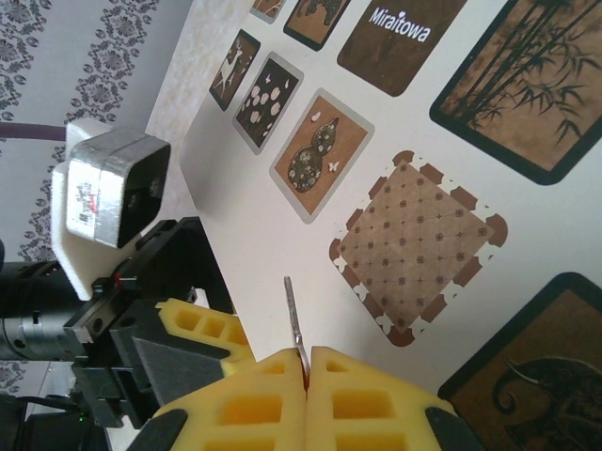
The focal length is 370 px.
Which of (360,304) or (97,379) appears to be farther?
(97,379)

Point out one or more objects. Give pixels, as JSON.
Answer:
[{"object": "thin key", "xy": [293, 315]}]

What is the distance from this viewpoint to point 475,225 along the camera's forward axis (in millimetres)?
83

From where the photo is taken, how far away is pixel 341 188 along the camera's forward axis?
0.118 meters

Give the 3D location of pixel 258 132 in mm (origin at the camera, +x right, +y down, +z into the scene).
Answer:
(-19, -43, 166)

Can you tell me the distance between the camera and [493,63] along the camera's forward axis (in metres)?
0.089

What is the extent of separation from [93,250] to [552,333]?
0.587 feet

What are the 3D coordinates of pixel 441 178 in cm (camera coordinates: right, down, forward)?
(3.5, -1.3, 9.2)

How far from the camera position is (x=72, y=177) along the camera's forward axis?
0.145 meters

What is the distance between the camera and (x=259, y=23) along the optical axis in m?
0.191

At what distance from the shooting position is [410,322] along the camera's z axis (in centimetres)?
8.7

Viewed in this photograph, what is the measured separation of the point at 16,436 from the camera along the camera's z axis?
1.267ft

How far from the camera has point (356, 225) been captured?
110 millimetres

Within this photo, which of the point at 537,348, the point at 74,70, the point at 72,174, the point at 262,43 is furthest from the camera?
the point at 74,70

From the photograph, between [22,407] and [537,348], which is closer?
[537,348]

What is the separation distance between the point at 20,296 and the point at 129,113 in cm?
55.3

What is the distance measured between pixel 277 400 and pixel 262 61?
0.158 m

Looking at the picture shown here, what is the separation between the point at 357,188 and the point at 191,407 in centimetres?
7.5
